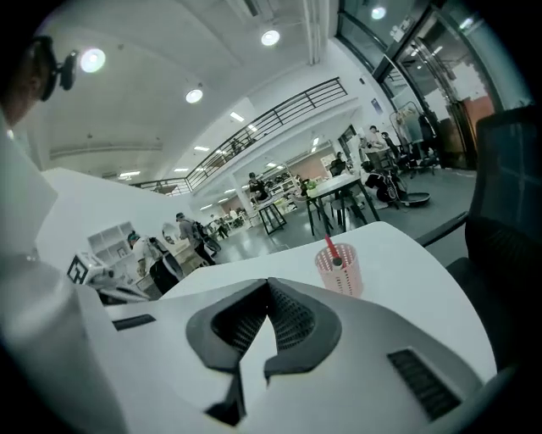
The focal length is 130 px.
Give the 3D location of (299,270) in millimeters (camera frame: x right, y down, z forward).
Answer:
(100, 181, 389)

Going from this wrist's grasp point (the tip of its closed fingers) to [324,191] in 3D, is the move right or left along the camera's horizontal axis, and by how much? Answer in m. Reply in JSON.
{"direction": "right", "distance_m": 0.656}

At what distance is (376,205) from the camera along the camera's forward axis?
5.978 feet

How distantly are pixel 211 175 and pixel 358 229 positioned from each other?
5.654 meters

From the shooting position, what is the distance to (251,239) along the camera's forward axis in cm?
371.7

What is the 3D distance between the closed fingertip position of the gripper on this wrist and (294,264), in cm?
36.3

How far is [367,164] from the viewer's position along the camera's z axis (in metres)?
1.767

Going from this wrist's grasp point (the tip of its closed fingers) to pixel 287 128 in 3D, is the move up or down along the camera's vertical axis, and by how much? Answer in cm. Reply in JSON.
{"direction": "up", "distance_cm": 292.6}

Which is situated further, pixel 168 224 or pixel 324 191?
pixel 168 224

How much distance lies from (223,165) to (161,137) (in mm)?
3422

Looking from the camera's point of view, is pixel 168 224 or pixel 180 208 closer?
pixel 168 224

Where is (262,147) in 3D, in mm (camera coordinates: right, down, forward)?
(-232, -2444, 4314)

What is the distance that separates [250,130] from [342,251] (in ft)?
18.330

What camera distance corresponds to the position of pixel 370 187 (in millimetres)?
1875

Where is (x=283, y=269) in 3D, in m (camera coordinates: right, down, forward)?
(0.052, 0.197, 0.434)

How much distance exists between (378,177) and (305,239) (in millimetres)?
1589

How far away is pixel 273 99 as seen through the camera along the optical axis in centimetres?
387.8

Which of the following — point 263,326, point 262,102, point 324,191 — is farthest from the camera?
point 262,102

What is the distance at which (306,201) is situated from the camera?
77.87 inches

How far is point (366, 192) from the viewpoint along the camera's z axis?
1.287 meters

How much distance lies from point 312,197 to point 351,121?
5.194 meters

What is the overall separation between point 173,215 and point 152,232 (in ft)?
2.948

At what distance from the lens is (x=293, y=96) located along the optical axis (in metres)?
3.599

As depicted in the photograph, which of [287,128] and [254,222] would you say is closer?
[287,128]

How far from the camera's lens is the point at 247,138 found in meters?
4.556

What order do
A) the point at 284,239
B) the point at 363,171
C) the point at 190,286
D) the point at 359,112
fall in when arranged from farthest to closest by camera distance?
the point at 359,112 > the point at 284,239 > the point at 363,171 > the point at 190,286

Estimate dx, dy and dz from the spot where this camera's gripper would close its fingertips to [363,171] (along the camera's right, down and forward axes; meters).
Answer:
(1.687, -0.814, 1.793)
